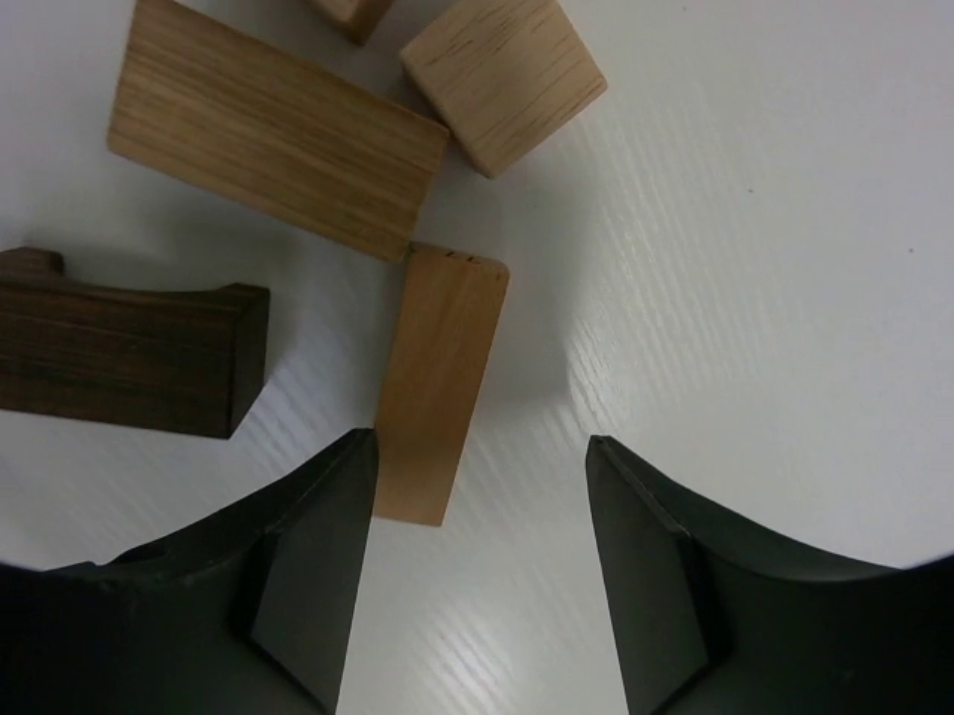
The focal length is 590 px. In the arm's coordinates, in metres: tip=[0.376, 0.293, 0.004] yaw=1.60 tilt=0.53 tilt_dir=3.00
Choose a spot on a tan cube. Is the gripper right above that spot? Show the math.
Tan cube: at (503, 79)
Going straight down, the gripper lands at: (475, 443)
Gap right in the picture ≈ 0.004 m
Gap up in the picture ≈ 0.084 m
Picture right, in the arm's axes = (cos(yaw), sin(yaw)) = (cos(1.60), sin(1.60)) = (-0.029, 1.000)
Picture up, in the arm's axes = (-sin(yaw), cos(yaw)) = (-1.000, -0.029)
Move = gap right × picture right + gap up × picture up = 0.004 × (-0.029, 1.000) + 0.084 × (-1.000, -0.029) = (-0.084, 0.002) m
Goal = tip + move = (0.376, 0.293) + (-0.084, 0.002) = (0.292, 0.295) m
Length of the move = √((-0.084)² + 0.002²) = 0.084 m
Lined up (within 0.02 m)? 0.084 ≥ 0.02, so no
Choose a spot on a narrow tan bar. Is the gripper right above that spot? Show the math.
Narrow tan bar: at (437, 382)
Going straight down, the gripper lands at: (475, 443)
Gap right in the picture ≈ -0.009 m
Gap up in the picture ≈ 0.018 m
Picture right, in the arm's axes = (cos(yaw), sin(yaw)) = (cos(1.60), sin(1.60)) = (-0.029, 1.000)
Picture up, in the arm's axes = (-sin(yaw), cos(yaw)) = (-1.000, -0.029)
Move = gap right × picture right + gap up × picture up = -0.009 × (-0.029, 1.000) + 0.018 × (-1.000, -0.029) = (-0.018, -0.010) m
Goal = tip + move = (0.376, 0.293) + (-0.018, -0.010) = (0.358, 0.283) m
Length of the move = √((-0.018)² + (-0.010)²) = 0.021 m
Lined up (within 0.02 m)? 0.021 ≥ 0.02, so no
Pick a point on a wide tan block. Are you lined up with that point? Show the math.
Wide tan block: at (275, 128)
Going straight down, the gripper lands at: (475, 443)
Gap right in the picture ≈ -0.039 m
Gap up in the picture ≈ 0.076 m
Picture right, in the arm's axes = (cos(yaw), sin(yaw)) = (cos(1.60), sin(1.60)) = (-0.029, 1.000)
Picture up, in the arm's axes = (-sin(yaw), cos(yaw)) = (-1.000, -0.029)
Move = gap right × picture right + gap up × picture up = -0.039 × (-0.029, 1.000) + 0.076 × (-1.000, -0.029) = (-0.075, -0.041) m
Goal = tip + move = (0.376, 0.293) + (-0.075, -0.041) = (0.301, 0.252) m
Length of the move = √((-0.075)² + (-0.041)²) = 0.085 m
Lined up (within 0.02 m)? 0.085 ≥ 0.02, so no
